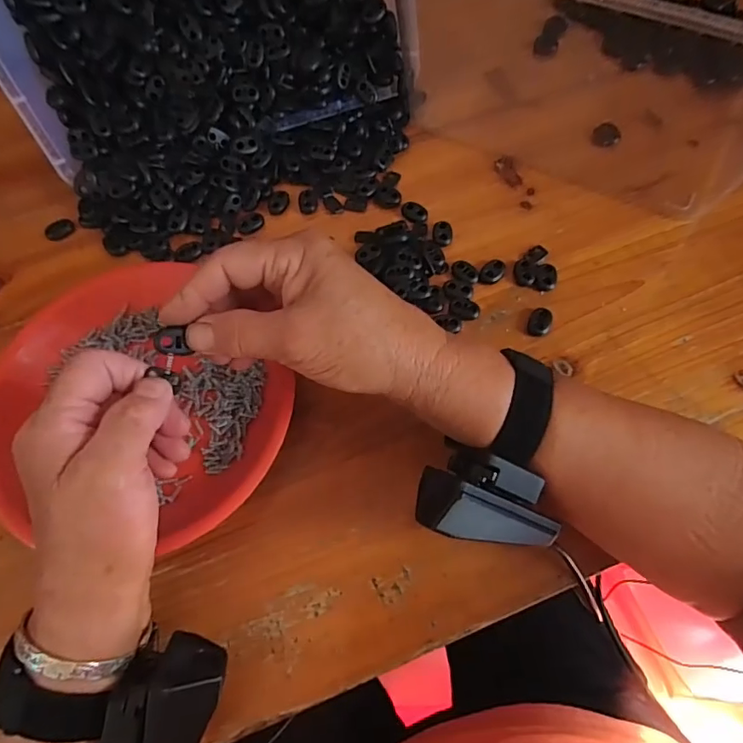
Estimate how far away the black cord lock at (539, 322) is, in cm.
35.0
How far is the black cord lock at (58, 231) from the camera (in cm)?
40.1
